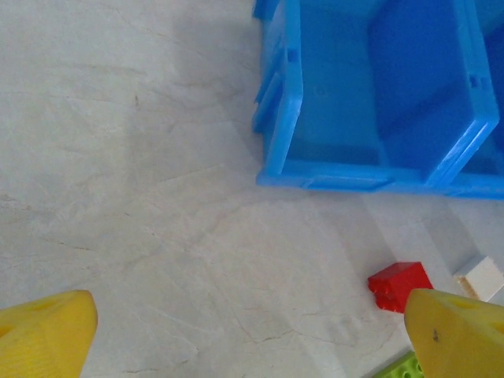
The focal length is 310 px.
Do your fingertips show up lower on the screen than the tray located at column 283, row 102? yes
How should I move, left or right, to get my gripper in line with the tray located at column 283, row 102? right
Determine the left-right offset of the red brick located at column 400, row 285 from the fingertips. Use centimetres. 13.2 centimetres to the right
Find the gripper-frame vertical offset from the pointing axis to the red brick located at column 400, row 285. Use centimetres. 11.8 centimetres down
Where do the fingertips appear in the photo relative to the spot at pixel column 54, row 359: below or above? above
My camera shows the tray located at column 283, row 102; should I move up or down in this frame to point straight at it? up
